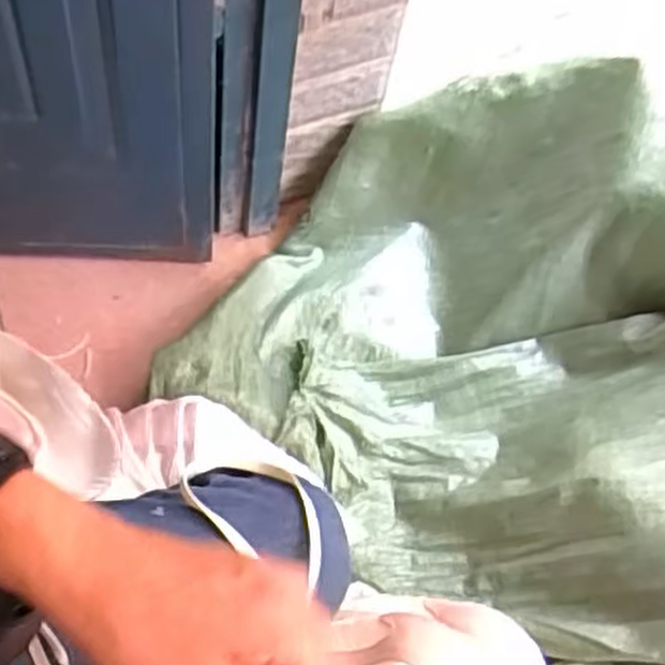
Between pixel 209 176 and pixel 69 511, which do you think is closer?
pixel 69 511

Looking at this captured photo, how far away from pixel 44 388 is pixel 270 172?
1.542 ft

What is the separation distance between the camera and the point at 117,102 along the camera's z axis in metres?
0.84

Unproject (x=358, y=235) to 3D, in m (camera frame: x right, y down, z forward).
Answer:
(0.023, -0.110, 1.086)

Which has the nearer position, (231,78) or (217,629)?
(217,629)

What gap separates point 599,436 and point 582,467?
0.131 ft

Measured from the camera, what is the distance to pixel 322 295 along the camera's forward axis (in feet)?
3.42

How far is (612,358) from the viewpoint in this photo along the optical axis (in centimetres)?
94.2

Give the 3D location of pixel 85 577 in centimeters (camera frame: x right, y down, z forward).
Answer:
(-8.1, 8.0, 26.2)

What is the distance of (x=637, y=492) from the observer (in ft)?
2.67

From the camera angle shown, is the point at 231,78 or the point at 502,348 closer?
the point at 231,78

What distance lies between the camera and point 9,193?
93.4 cm

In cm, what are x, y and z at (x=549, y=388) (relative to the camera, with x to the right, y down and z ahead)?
(22.5, 6.8, 96.8)

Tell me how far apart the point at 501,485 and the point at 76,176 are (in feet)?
1.80

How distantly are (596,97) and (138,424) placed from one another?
0.56 metres

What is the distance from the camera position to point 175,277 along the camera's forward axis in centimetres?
108.0

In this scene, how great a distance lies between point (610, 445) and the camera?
0.85 m

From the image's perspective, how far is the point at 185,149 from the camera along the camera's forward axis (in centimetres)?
90.0

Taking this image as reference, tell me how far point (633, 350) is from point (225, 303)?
1.409 feet

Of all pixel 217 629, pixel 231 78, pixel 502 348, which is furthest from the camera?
pixel 502 348

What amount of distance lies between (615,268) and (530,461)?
0.21m

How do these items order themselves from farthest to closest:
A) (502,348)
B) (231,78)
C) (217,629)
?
(502,348)
(231,78)
(217,629)

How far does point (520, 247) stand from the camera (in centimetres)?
98.6
